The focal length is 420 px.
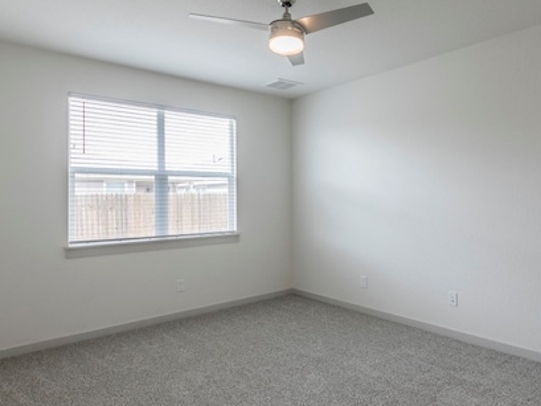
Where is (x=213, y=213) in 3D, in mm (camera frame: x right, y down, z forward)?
(-632, 113, 4975)

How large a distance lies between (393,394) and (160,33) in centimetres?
313

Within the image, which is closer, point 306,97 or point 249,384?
point 249,384

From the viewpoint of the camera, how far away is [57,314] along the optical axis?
3.99m

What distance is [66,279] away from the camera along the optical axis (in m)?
4.04

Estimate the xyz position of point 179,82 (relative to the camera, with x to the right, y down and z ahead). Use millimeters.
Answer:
(-963, -1304, 4633)

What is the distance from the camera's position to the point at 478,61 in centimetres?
338

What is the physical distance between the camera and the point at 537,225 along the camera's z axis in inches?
120

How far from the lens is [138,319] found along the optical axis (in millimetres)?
4393

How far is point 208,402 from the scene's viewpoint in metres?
2.78

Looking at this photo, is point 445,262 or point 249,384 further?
point 445,262

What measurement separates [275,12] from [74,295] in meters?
3.03

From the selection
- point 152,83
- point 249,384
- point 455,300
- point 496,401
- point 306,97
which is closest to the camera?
point 496,401

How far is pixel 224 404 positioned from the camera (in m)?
2.75

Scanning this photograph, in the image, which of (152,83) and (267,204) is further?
(267,204)

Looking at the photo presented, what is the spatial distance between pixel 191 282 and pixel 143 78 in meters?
2.18

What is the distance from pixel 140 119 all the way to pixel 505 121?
11.3 ft

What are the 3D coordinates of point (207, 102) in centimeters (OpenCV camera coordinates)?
(-70, -114, 483)

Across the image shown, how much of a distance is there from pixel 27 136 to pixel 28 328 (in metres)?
1.61

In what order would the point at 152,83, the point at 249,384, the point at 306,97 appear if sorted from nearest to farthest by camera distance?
the point at 249,384
the point at 152,83
the point at 306,97

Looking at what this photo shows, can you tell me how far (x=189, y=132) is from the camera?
15.7 feet

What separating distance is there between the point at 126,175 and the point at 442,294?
325 centimetres

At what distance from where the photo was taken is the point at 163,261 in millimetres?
4555
